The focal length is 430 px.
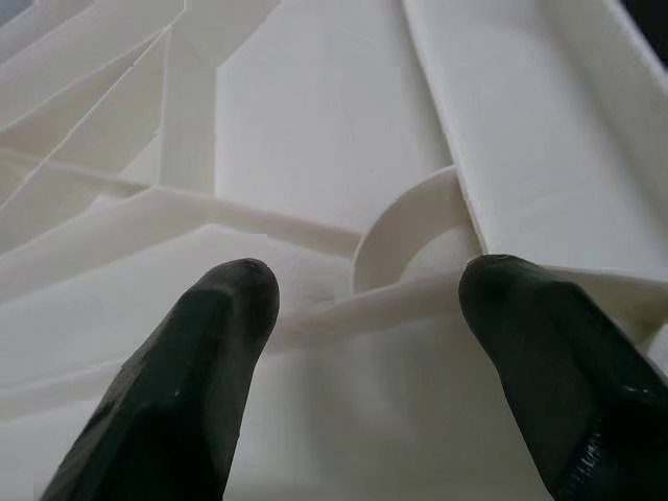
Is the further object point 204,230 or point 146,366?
point 204,230

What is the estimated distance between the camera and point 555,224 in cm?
12.3

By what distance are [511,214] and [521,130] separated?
0.103ft

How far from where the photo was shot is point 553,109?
0.139 m

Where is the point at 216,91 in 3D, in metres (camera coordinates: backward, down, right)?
(-0.228, -0.085, -0.065)

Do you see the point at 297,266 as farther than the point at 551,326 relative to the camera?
Yes

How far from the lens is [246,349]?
81 millimetres

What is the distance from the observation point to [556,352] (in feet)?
0.214

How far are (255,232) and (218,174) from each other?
0.046m

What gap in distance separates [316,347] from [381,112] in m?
0.098

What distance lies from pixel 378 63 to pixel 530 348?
152 mm

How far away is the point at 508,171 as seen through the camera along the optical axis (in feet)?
0.442

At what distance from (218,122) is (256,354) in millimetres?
159

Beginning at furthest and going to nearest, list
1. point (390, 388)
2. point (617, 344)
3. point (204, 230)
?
point (204, 230), point (390, 388), point (617, 344)

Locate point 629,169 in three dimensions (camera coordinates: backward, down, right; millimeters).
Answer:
(-122, -23, 84)

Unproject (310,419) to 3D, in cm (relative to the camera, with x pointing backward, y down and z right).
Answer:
(-12.8, 5.1, -0.8)

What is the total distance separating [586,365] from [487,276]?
0.097 ft

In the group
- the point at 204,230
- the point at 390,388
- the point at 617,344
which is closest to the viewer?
the point at 617,344

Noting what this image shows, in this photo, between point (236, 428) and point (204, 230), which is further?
point (204, 230)

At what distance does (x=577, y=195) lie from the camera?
0.124m

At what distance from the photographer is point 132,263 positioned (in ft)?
0.607

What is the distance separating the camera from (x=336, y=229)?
14.6 centimetres

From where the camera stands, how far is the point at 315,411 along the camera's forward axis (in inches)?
5.07
